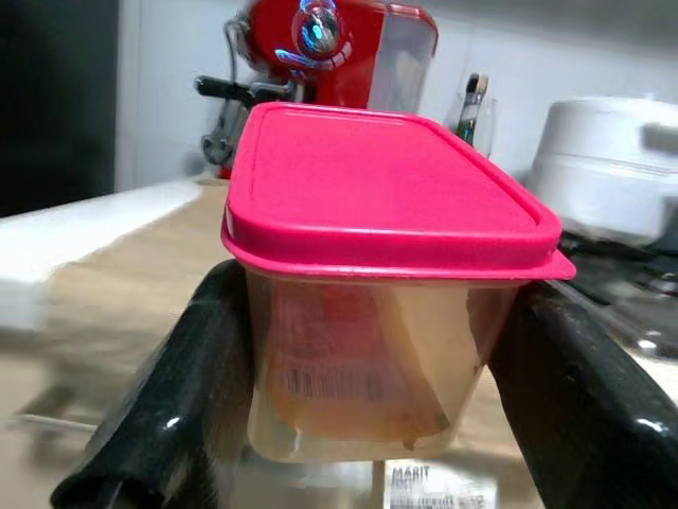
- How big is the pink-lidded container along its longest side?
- 10.7 cm
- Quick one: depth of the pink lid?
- 8.1 cm
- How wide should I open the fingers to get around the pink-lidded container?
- 5.6 cm
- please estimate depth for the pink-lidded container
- 6.8 cm
